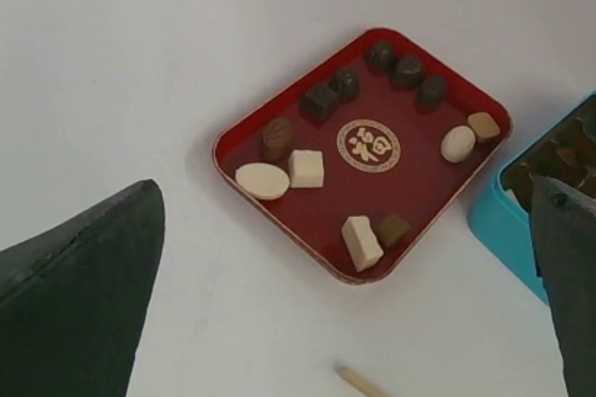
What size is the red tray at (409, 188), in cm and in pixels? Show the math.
Physical size ≈ 16.6 cm
Opposite edges: (294, 83), (441, 211)
Apparent size = sqrt((441 - 294)^2 + (211 - 83)^2) = 195 px
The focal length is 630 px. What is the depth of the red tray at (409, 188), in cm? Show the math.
Depth = focal length * physical size / apparent size = 630 * 16.6 / 195 = 53.6 cm
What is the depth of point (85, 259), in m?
0.104
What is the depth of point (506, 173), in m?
0.482
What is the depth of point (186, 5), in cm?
59.1
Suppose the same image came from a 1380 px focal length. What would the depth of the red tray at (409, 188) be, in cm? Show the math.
Depth = focal length * physical size / apparent size = 1380 * 16.6 / 195 = 117.5 cm
